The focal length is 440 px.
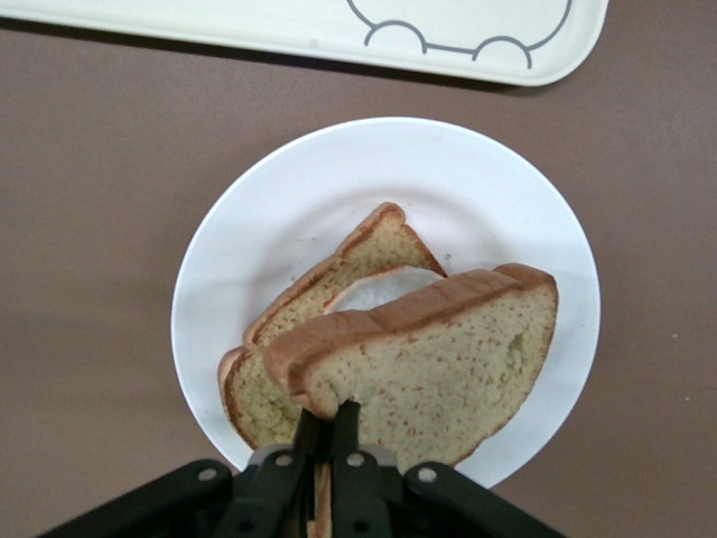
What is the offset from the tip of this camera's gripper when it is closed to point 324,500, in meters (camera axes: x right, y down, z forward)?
(-0.001, 0.012, -0.029)

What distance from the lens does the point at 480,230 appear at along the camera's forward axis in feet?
0.779

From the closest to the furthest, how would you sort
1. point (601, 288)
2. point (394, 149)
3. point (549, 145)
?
1. point (394, 149)
2. point (549, 145)
3. point (601, 288)

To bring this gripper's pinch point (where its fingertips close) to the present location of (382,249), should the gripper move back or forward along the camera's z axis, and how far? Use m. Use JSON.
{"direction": "forward", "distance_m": 0.064}

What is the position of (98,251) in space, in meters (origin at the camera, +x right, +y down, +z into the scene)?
(-0.145, -0.011, 0.237)

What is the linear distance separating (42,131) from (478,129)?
229 millimetres

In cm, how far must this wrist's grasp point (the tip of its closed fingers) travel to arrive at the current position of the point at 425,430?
4.0

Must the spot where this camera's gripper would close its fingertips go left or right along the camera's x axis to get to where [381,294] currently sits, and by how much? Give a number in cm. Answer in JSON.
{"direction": "right", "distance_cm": 2.1}

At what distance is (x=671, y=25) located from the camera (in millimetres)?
229

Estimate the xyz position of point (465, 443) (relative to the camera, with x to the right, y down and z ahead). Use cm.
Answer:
(4.7, 7.8, 19.4)

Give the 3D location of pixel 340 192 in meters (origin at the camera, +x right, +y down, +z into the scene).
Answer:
(-0.011, -0.040, 0.222)

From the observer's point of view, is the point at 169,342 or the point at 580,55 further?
the point at 169,342

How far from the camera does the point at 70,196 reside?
0.229 metres

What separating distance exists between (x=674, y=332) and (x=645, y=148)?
0.121 meters

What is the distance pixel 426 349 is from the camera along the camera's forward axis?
166 mm

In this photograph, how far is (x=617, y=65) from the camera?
0.232 meters

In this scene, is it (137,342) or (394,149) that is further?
(137,342)

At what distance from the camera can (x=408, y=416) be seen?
17.1 centimetres

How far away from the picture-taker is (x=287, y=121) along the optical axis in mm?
228

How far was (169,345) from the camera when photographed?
0.254 meters

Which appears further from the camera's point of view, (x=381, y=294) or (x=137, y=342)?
(x=137, y=342)

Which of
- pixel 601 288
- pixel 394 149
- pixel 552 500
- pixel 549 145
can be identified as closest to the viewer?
pixel 394 149

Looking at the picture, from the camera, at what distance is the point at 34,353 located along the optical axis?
250 mm

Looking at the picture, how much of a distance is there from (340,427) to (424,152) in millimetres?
134

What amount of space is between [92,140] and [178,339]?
11.2 centimetres

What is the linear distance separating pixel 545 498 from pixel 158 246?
30.6cm

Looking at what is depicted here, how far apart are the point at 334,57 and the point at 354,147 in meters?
0.049
